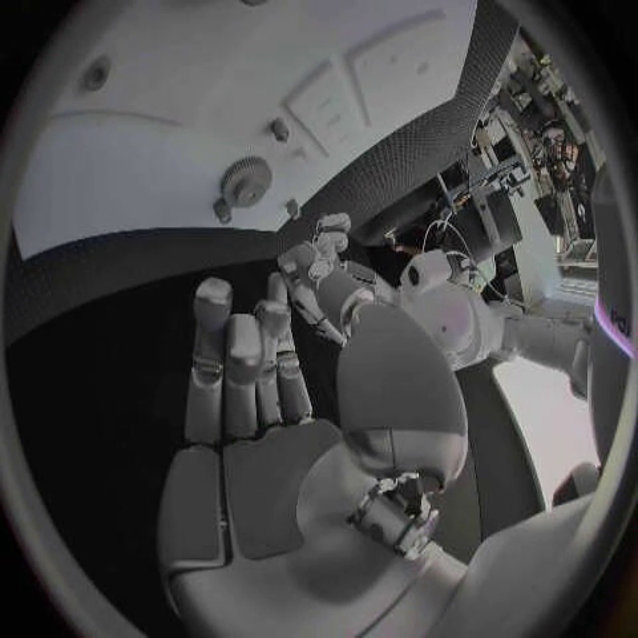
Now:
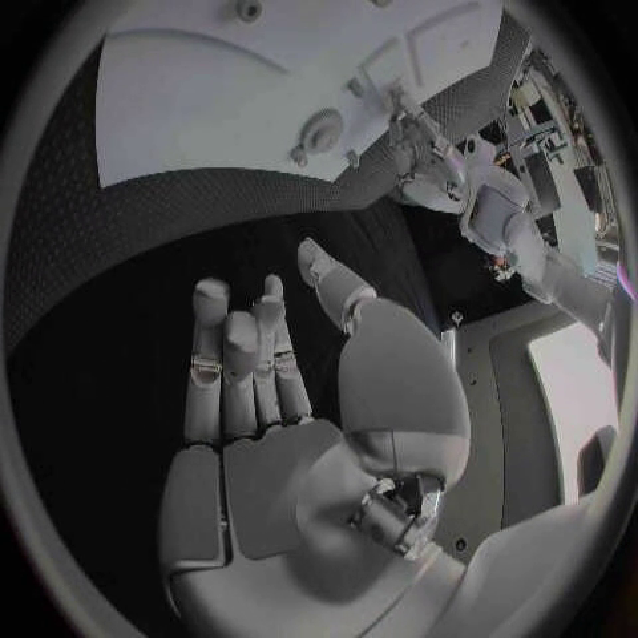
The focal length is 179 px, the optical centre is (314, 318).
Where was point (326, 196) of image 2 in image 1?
[271, 245]
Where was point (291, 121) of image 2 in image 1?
[205, 176]
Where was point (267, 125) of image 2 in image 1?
[176, 183]
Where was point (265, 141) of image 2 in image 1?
[178, 200]
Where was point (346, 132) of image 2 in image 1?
[276, 182]
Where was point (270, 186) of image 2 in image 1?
[199, 242]
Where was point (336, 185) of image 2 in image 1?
[282, 234]
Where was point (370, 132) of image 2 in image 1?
[310, 179]
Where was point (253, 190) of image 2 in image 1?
[179, 247]
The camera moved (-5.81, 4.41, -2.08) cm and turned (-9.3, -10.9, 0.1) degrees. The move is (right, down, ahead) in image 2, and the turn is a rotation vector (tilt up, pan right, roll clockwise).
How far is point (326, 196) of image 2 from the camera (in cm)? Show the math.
Same point in image 1: (271, 245)
Lens distortion: too large to triangulate
Depth ~ 42.3 cm
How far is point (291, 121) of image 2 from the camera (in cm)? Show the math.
Same point in image 1: (205, 176)
Lens distortion: too large to triangulate
Depth ~ 15.7 cm
